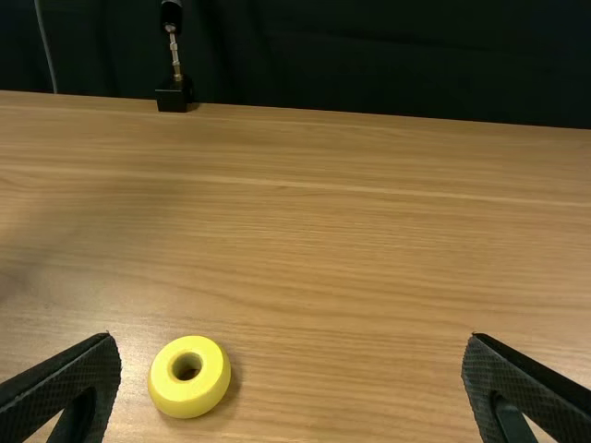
(1) I'm trying to tell which is farther from the camera, point [463, 397] or point [66, 201].
Solution: That's point [66, 201].
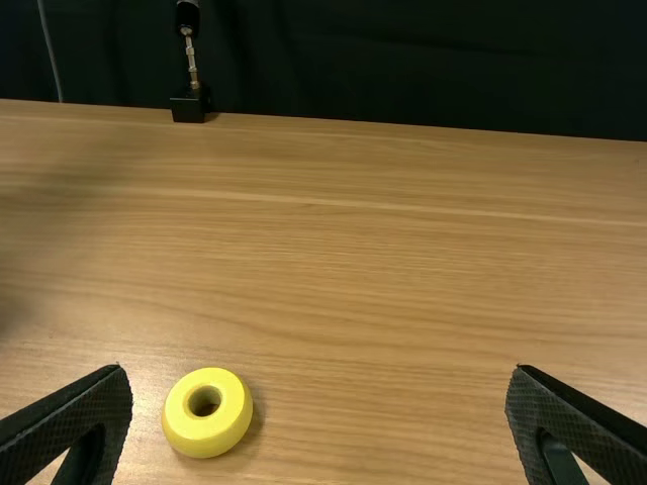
(2) I'm trying to tell which is farther from the camera, point [151, 52] or point [541, 19].
Solution: That's point [151, 52].
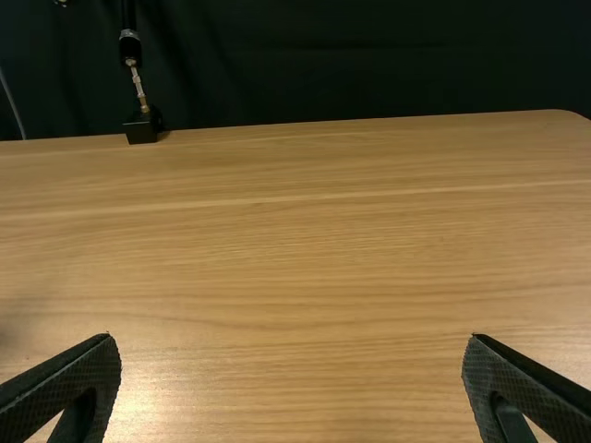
(3) I'm trying to tell which is farther from the camera, point [161, 170] or point [160, 297].
Solution: That's point [161, 170].
